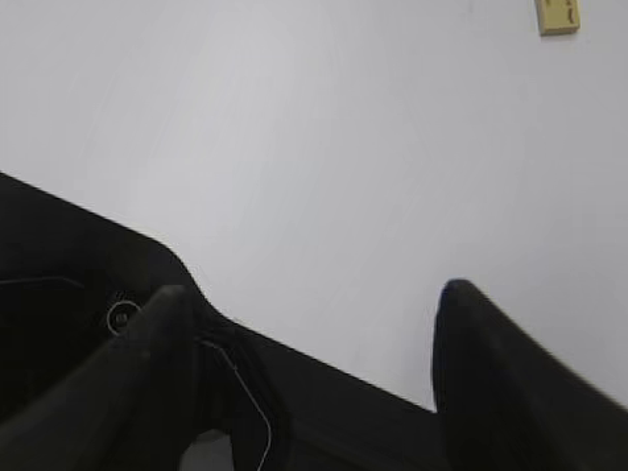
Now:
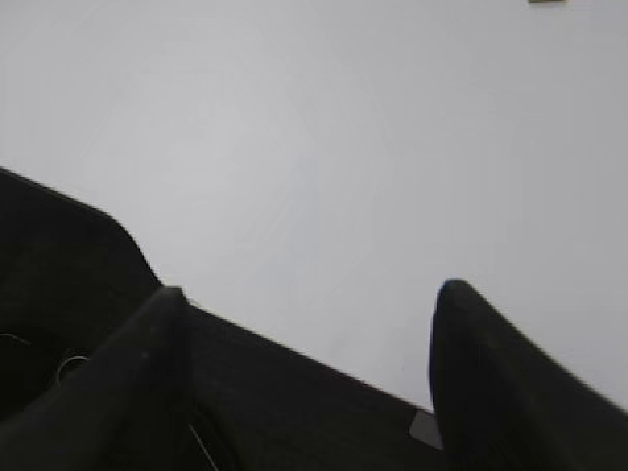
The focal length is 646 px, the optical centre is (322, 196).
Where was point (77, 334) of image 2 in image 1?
[121, 273]
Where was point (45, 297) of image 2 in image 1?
[90, 239]
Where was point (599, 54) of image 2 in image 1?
[604, 88]
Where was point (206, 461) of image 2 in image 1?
[244, 388]
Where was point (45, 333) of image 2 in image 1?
[93, 272]
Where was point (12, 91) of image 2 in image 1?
[75, 132]
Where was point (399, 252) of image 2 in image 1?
[415, 277]
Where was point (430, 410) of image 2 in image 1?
[433, 411]
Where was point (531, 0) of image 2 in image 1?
[542, 34]
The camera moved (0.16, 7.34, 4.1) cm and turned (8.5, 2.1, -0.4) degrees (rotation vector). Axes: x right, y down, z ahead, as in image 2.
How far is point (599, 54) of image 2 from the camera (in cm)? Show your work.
In image 1: (604, 88)
Lens distortion: small
Without the rotation = (604, 88) rotated by (-8.5, -2.1, 0.4) degrees = (573, 188)
Shift in y = 188 - 54 = 134 px
Pixels from centre = 188 - 196 = -8 px
Depth = (focal length * move down - pixels from centre * move ahead) / shift = (646 * 7.34 - (-8) * 4.1) / 134 = (4741.64 - (-32.8)) / 134 = 4774.44 / 134 = 35.6 cm
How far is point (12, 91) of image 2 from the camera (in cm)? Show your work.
In image 1: (75, 132)
Lens distortion: small
Without the rotation = (75, 132) rotated by (-8.5, -2.1, 0.4) degrees = (49, 226)
Shift in y = 226 - 91 = 135 px
Pixels from centre = 226 - 196 = 30 px
Depth = (focal length * move down - pixels from centre * move ahead) / shift = (646 * 7.34 - 30 * 4.1) / 135 = (4741.64 - 123) / 135 = 4618.64 / 135 = 34.2 cm
